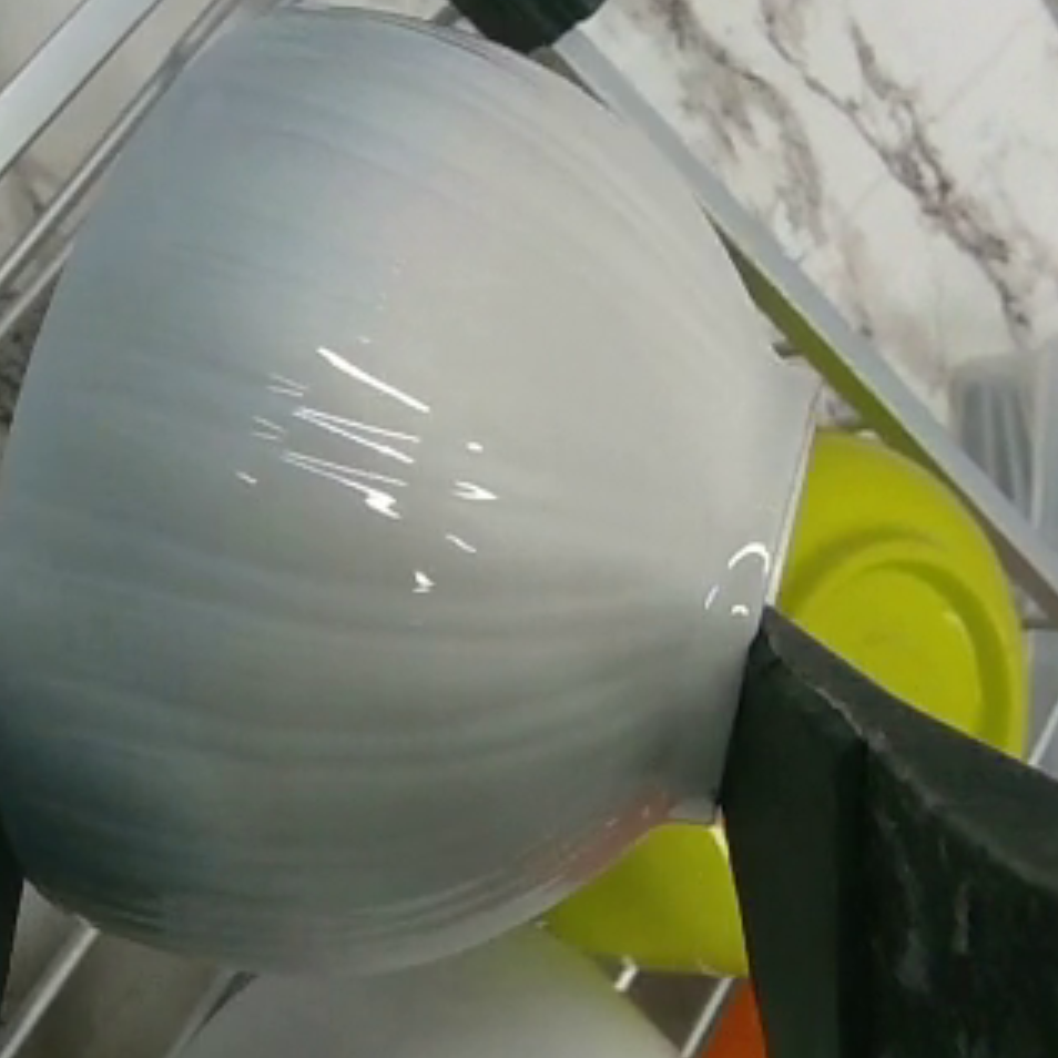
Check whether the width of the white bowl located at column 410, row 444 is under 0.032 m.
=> No.
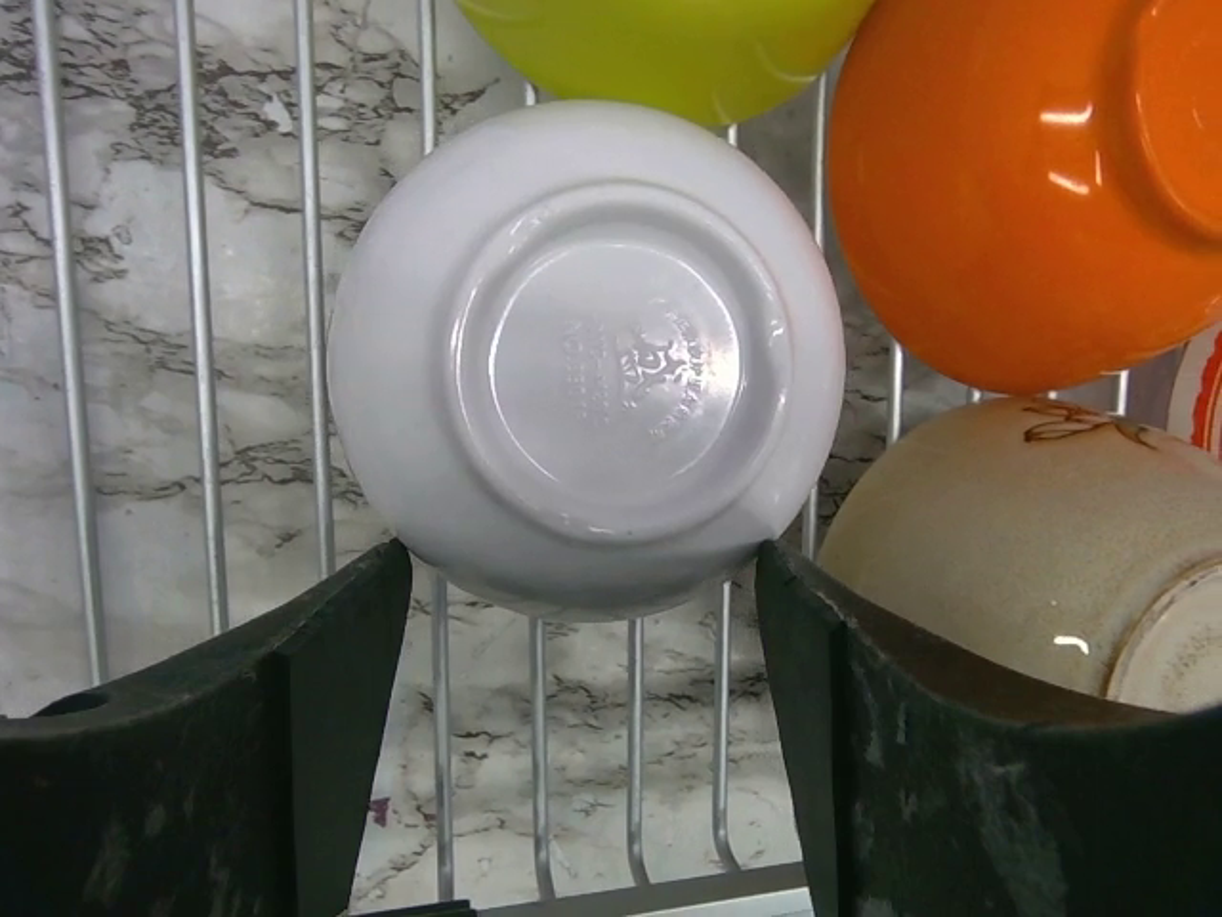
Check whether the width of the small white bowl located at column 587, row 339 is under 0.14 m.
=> Yes.
